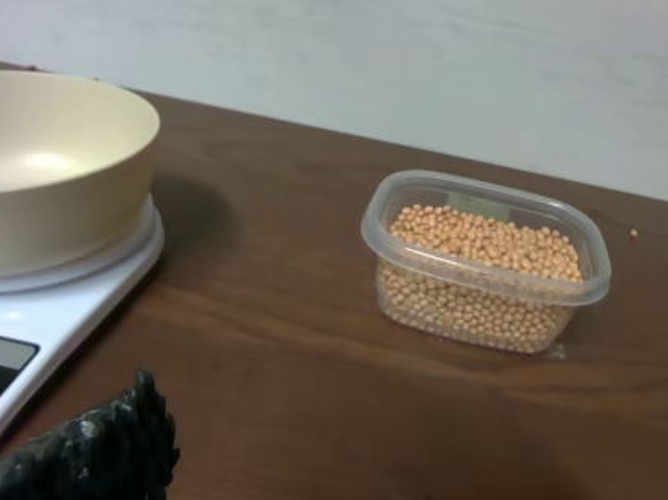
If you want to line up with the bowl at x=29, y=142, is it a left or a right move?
left
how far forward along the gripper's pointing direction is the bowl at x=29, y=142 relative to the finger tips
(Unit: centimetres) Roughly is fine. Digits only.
28
